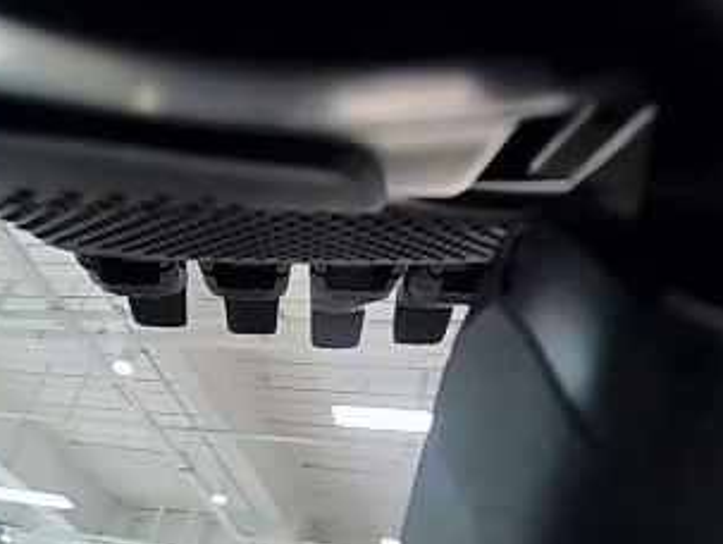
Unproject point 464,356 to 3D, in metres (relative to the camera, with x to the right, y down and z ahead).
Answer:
(0.009, 0.008, 0.064)

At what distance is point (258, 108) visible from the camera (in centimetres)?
5.1

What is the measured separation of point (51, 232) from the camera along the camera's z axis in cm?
7.8

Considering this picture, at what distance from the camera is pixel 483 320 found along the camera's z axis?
0.062 m

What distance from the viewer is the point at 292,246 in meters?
0.075

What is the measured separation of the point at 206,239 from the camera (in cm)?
7.6

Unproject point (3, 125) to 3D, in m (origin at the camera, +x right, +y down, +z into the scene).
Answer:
(-0.026, -0.011, 0.053)

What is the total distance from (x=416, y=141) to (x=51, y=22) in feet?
0.082

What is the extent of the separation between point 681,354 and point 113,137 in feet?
0.138

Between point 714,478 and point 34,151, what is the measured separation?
0.054 metres

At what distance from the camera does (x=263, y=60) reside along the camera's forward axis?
0.048 m

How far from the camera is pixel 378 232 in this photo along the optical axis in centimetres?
6.9

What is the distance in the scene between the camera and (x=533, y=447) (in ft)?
0.165

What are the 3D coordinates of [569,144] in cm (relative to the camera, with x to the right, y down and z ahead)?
(1.5, -0.9, 5.5)

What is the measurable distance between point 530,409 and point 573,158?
18 millimetres

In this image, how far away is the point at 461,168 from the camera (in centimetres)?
5.7
